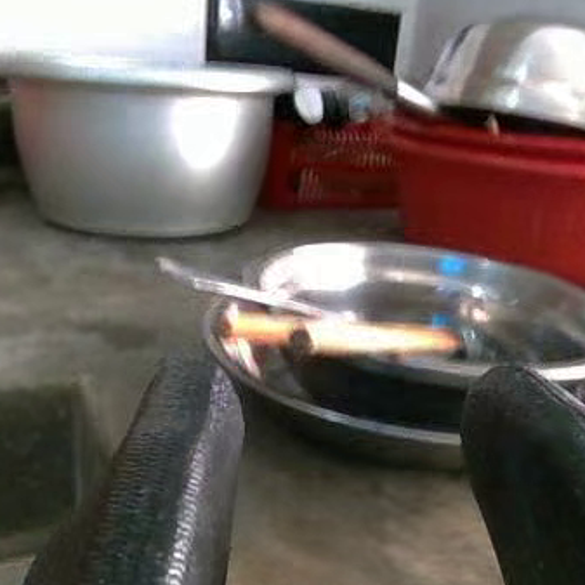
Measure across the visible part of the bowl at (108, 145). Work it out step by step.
Real size ≈ 19.2 cm
Endpoints: (16, 140), (266, 156)
Size in pixels = √((266 - 16)² + (156 - 140)²) = 251 px
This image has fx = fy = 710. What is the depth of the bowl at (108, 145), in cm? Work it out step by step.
Distance from the camera = focal length × real size / size in pixels = 710 × 19.2 / 251 = 54.3 cm
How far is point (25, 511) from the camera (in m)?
0.325
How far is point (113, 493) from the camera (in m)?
0.066
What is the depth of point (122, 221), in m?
0.530
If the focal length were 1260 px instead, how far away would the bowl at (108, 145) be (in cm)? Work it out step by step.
Distance from the camera = focal length × real size / size in pixels = 1260 × 19.2 / 251 = 96.4 cm
